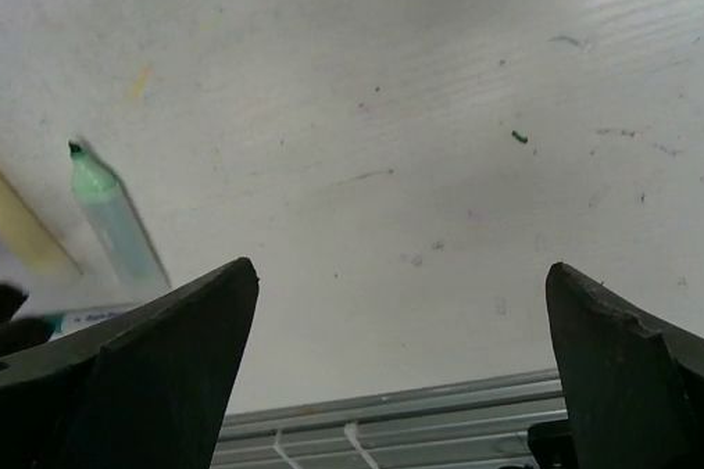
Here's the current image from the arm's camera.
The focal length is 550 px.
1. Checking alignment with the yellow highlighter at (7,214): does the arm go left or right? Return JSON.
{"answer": "left"}
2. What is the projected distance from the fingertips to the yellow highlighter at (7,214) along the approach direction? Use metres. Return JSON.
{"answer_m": 0.103}
